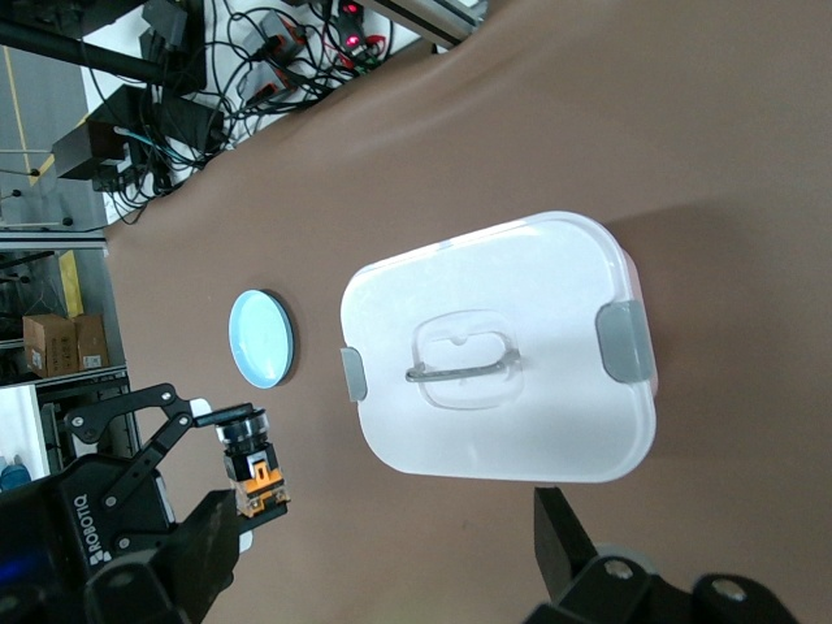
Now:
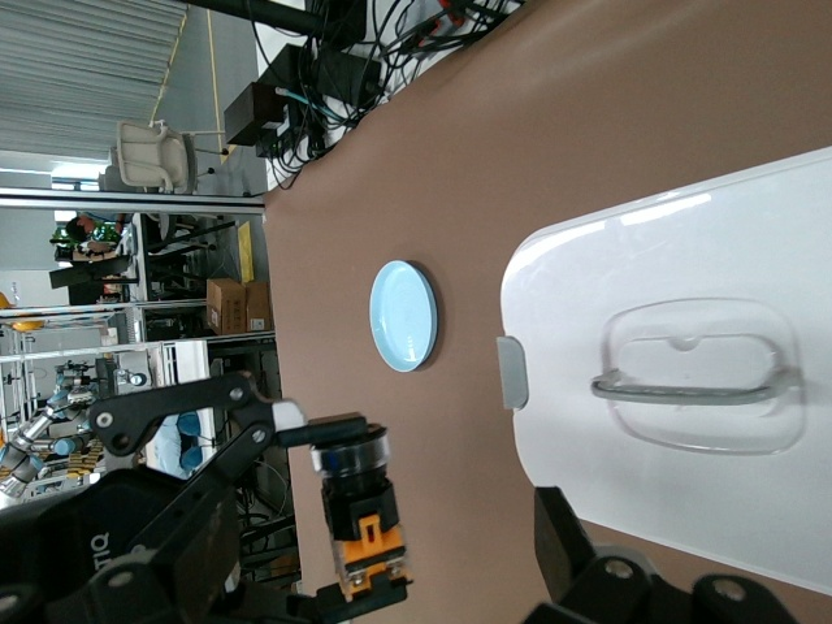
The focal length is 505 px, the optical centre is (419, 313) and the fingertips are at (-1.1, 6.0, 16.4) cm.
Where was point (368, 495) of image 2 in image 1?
[257, 451]
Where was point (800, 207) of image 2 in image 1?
[508, 253]
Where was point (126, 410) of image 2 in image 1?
[93, 413]
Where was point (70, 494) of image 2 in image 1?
[54, 474]
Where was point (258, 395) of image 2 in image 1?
[178, 396]
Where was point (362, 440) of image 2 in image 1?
[250, 417]
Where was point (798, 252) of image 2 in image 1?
[510, 280]
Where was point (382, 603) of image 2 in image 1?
[272, 516]
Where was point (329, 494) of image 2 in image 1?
[231, 454]
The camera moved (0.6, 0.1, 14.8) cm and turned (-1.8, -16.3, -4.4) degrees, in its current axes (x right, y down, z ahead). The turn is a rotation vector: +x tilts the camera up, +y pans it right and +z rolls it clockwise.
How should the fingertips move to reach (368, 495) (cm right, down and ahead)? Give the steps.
Same point in image 1: (257, 451)
Lens distortion: small
Without the rotation = (257, 451) rotated by (1.8, 16.3, 4.4) degrees = (398, 421)
Parallax in y = 421 − 495 = -74 px
Pixels from centre = 421 − 313 = 108 px
Depth = (focal length × move down − pixels from centre × move ahead) / parallax = (505 × 0.1 − 108 × 14.8) / (-74) = (50.5 − 1598.4) / (-74) = -1547.9 / (-74) = 20.9 cm
Right of the camera = (x − centre x) × depth / focal length = (368 − 419) × 20.9 / 505 = -2.1 cm
Down from the camera = (y − centre y) × depth / focal length = (495 − 313) × 20.9 / 505 = 7.5 cm
Offset = (right, down, depth) − fingertips = (-2.1, 7.5, 20.9) − (-1.1, 6.0, 16.4) = (-1.0, 1.5, 4.5) cm
If I closed now, would that point be between the fingertips? no
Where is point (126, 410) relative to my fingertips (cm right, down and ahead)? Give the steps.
Same point in image 1: (93, 413)
Lens distortion: small
Without the rotation = (93, 413) rotated by (1.8, 16.3, 4.4) degrees = (265, 368)
Parallax in x = 265 − 126 = 139 px
Pixels from centre = 265 − 419 = -154 px
Depth = (focal length × move right − pixels from centre × move ahead) / parallax = (505 × 0.6 − (-154) × 14.8) / 139 = (303 − (-2279.2)) / 139 = 2582.2 / 139 = 18.6 cm
Right of the camera = (x − centre x) × depth / focal length = (126 − 419) × 18.6 / 505 = -10.8 cm
Down from the camera = (y − centre y) × depth / focal length = (410 − 313) × 18.6 / 505 = 3.6 cm
Offset = (right, down, depth) − fingertips = (-10.8, 3.6, 18.6) − (-1.1, 6.0, 16.4) = (-9.7, -2.4, 2.2) cm
If I closed now, would that point be between the fingertips? no
